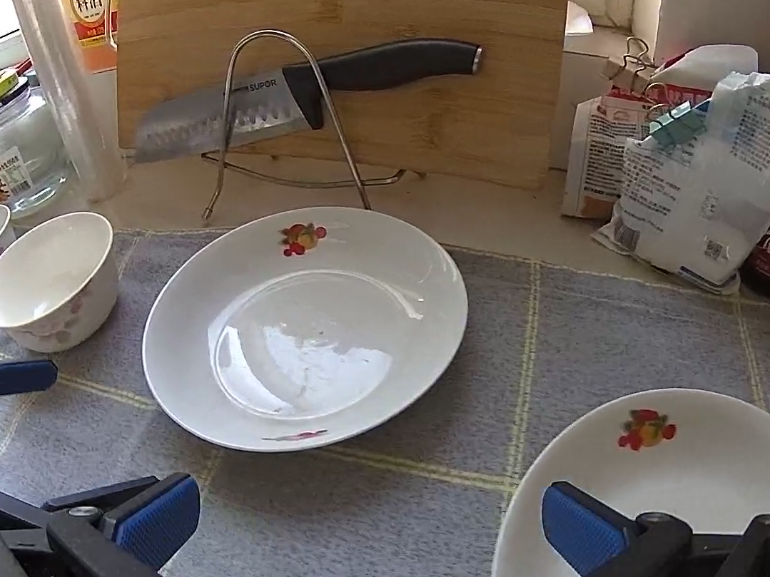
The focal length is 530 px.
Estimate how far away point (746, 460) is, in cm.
20.8
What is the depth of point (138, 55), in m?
0.355
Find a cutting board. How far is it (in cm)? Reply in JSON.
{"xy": [348, 13], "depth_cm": 29.0}
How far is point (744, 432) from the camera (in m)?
0.205
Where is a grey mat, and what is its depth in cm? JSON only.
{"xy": [377, 512], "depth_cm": 24.0}
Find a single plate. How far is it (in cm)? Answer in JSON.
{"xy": [305, 327], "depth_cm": 31.2}
